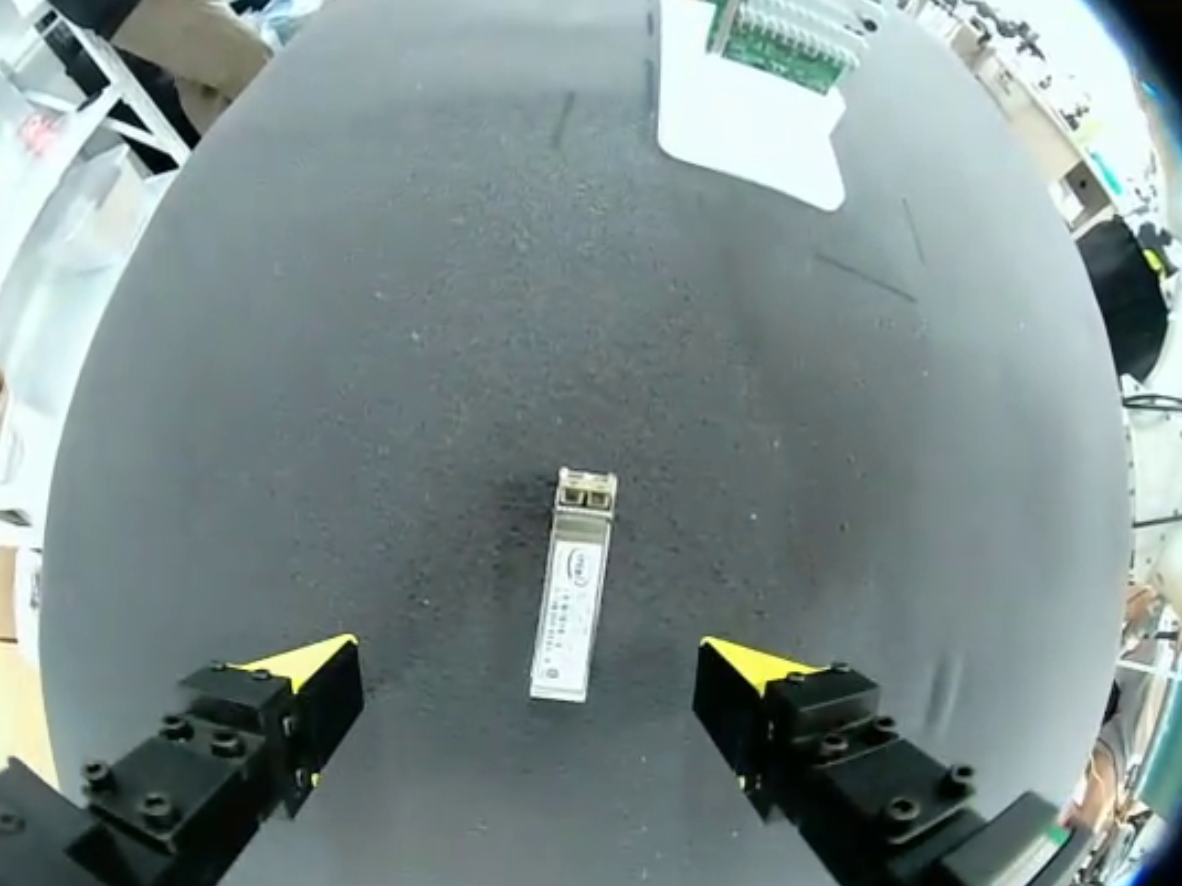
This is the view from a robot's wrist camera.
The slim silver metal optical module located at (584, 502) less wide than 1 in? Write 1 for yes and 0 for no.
1
